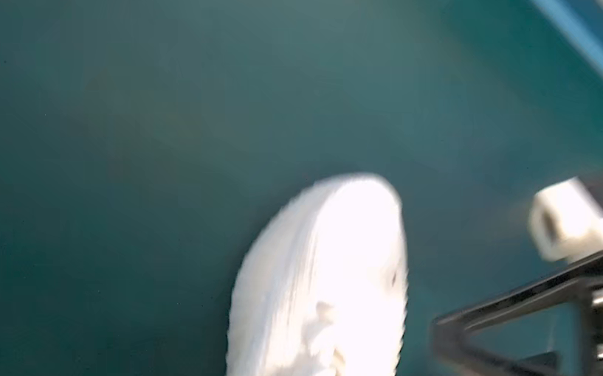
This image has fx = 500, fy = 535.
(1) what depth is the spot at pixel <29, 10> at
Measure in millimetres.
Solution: Somewhere near 244 mm.
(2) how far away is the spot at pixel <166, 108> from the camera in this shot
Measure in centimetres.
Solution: Depth: 25.8 cm.
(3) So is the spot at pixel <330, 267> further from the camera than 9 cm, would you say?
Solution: yes
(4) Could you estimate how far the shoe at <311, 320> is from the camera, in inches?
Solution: The shoe at <311, 320> sits about 8.1 in away.
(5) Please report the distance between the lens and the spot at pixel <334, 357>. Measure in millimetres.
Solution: Roughly 201 mm.
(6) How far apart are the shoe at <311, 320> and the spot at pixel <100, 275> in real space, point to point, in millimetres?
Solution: I get 86 mm.
